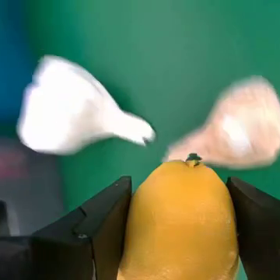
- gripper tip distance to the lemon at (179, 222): 1.3 inches
